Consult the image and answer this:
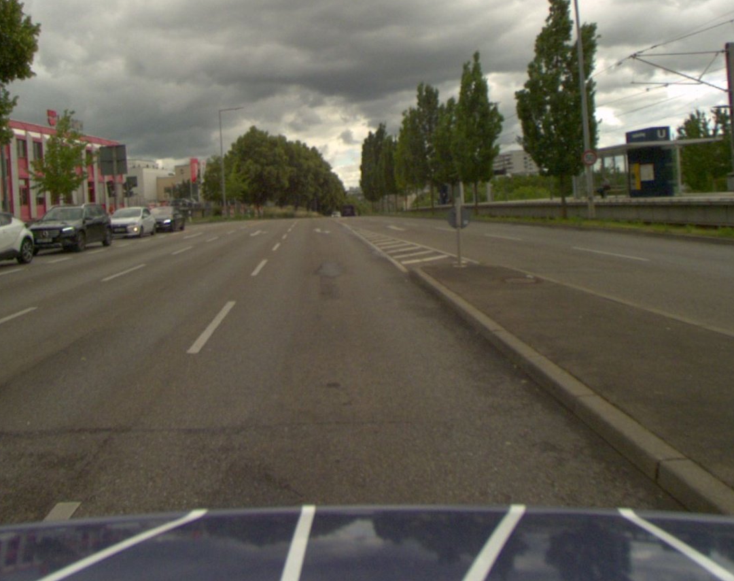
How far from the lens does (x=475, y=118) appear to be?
36.1m

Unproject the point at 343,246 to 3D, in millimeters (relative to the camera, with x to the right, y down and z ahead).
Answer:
(-796, -1415, 19587)

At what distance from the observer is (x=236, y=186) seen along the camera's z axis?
65.5m

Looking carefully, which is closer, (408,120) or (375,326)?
(375,326)

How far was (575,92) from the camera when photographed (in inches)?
994

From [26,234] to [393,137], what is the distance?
50.7 meters

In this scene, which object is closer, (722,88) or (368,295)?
(368,295)

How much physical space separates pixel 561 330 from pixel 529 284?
331 centimetres

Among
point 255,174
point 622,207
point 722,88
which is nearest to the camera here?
point 722,88

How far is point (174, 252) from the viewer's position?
19.5 m

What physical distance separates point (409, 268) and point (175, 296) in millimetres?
5167

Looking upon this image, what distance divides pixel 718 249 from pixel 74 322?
14.4 m

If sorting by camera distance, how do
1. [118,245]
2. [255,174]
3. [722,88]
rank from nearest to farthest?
[118,245], [722,88], [255,174]

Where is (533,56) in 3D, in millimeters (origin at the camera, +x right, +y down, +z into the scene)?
(7651, -10775, 28008)

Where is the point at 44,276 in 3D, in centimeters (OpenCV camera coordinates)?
(-753, -31, 1389)

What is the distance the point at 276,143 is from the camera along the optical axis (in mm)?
75103

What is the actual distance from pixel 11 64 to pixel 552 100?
20.2 m

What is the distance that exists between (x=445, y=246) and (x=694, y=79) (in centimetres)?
1553

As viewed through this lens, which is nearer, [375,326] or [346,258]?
[375,326]

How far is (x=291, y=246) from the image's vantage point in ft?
66.7

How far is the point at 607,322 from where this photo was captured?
7352 millimetres

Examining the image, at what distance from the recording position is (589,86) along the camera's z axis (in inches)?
1010

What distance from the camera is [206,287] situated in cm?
1153
